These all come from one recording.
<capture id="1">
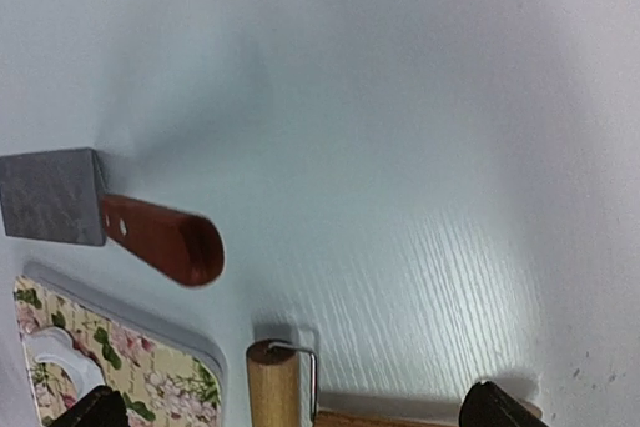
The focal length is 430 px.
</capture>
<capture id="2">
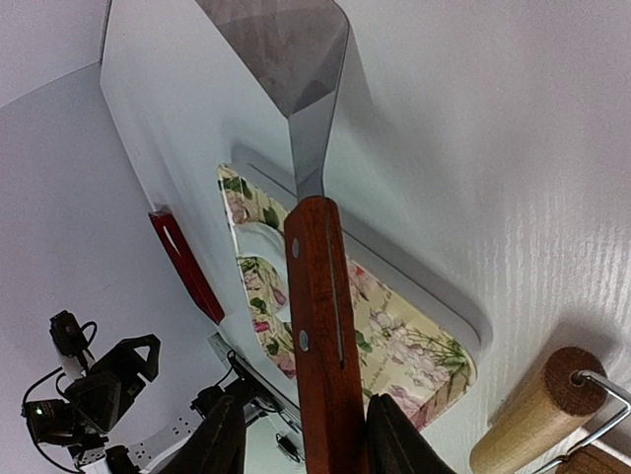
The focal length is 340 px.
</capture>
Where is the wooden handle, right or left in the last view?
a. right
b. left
a

